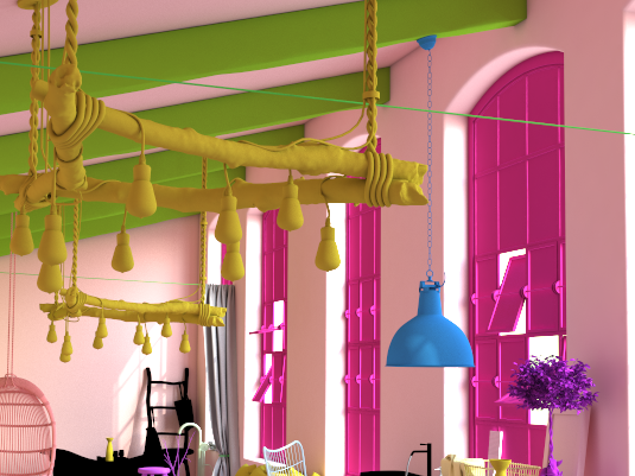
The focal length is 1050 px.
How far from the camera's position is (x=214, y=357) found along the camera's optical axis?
480 inches

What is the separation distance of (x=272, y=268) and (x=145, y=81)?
20.6ft

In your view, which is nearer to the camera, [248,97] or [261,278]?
[248,97]

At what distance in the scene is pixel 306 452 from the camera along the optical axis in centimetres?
993

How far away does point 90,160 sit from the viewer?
9.47 meters

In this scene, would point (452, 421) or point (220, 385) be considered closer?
point (452, 421)

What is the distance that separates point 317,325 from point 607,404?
4.45m

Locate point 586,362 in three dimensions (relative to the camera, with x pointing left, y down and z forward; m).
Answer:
(-1.48, 0.69, 5.87)

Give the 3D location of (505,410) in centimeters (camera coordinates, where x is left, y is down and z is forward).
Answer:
(-125, 115, 705)

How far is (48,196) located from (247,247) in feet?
24.7

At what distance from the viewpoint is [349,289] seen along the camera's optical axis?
31.9ft

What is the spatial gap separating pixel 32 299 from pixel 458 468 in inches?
336

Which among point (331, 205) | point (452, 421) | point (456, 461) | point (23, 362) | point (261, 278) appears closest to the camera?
point (456, 461)

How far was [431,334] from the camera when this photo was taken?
6.08m

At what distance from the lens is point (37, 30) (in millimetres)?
4728

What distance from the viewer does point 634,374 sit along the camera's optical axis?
555 centimetres

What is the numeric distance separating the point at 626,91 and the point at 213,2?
7.32ft

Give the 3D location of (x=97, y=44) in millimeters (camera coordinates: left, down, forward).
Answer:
(1190, -1046, 5719)

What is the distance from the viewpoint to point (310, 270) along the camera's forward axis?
10.1m

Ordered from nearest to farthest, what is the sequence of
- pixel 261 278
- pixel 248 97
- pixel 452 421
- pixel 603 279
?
pixel 603 279, pixel 452 421, pixel 248 97, pixel 261 278

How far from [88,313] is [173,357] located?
13.5 feet

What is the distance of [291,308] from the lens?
10.6 m
